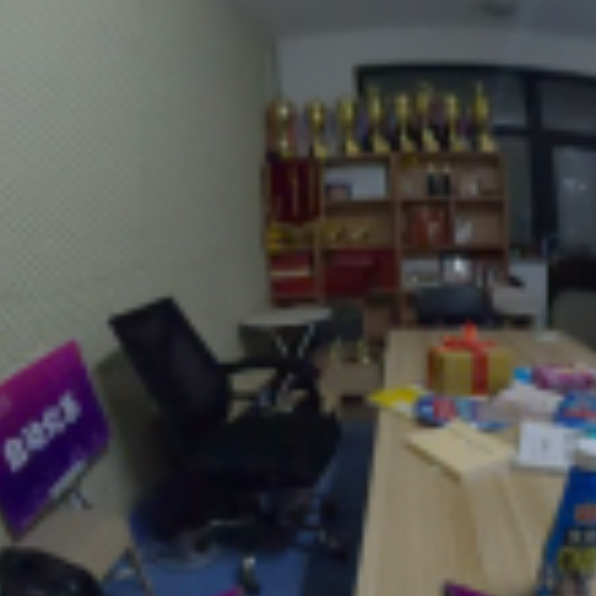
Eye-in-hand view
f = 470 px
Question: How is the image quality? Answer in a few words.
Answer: Blurry and low resolution

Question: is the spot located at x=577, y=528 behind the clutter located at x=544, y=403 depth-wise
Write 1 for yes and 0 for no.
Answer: 0

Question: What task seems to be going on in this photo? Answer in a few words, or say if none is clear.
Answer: No clear task visible

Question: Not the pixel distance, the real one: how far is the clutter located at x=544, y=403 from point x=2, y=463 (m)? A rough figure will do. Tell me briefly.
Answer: Straight line: 1.5 m.

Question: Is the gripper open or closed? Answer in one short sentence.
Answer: No gripper can be seen in the photo, so it's not possible to tell.

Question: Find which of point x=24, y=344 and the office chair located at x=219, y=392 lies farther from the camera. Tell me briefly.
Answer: That's the office chair located at x=219, y=392.

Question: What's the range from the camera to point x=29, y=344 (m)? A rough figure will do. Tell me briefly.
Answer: Looks like 1.4 m.

